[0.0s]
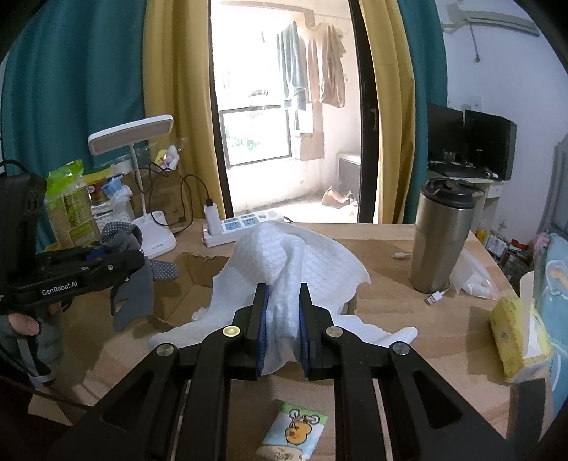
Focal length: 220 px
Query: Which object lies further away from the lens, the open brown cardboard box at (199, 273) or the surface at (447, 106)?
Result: Looking at the open brown cardboard box at (199, 273) and the surface at (447, 106), the one further back is the surface at (447, 106).
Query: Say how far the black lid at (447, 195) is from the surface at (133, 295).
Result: distance from the black lid at (447, 195) to the surface at (133, 295) is roughly 0.373 meters
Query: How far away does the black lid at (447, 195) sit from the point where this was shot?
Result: In this image, the depth of the black lid at (447, 195) is roughly 0.211 meters.
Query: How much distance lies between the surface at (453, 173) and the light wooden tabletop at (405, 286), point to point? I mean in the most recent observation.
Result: As the crow flies, the surface at (453, 173) to the light wooden tabletop at (405, 286) is 1.016 meters.
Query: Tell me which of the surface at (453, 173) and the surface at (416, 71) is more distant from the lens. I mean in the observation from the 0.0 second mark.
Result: Between the surface at (453, 173) and the surface at (416, 71), the one lying at greater depth is the surface at (453, 173).
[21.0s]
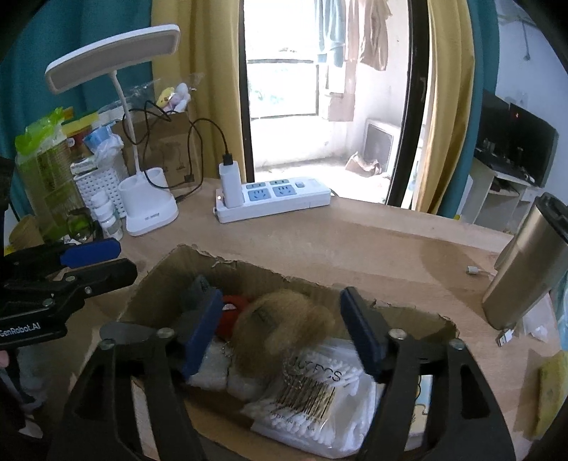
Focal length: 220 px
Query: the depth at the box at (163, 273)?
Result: The range from the camera to the box at (163, 273) is 0.185 meters.
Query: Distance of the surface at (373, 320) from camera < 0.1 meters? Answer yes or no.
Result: yes
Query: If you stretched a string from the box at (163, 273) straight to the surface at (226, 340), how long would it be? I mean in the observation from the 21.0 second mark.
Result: The distance of the box at (163, 273) from the surface at (226, 340) is about 0.087 meters.
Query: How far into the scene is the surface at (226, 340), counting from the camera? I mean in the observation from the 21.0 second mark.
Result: The z-distance from the camera to the surface at (226, 340) is 0.158 meters.
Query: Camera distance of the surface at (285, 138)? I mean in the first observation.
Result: The z-distance from the camera to the surface at (285, 138) is 2.333 meters.
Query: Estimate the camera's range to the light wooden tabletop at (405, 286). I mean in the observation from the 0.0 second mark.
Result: Along the camera's viewing axis, the light wooden tabletop at (405, 286) is 0.307 meters out.
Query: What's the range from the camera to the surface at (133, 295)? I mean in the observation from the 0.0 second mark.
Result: The surface at (133, 295) is at a depth of 0.174 meters.
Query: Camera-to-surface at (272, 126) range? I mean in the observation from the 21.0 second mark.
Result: The surface at (272, 126) sits 2.026 meters from the camera.
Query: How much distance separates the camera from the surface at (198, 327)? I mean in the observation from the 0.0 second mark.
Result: From the lens, the surface at (198, 327) is about 0.124 meters away.
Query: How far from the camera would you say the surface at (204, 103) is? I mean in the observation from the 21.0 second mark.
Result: The camera is separated from the surface at (204, 103) by 0.419 meters.
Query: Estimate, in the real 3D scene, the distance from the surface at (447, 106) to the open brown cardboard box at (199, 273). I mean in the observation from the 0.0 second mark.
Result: The straight-line distance between the surface at (447, 106) and the open brown cardboard box at (199, 273) is 1.870 meters.
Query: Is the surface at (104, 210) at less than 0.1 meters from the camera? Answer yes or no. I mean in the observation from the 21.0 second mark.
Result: no
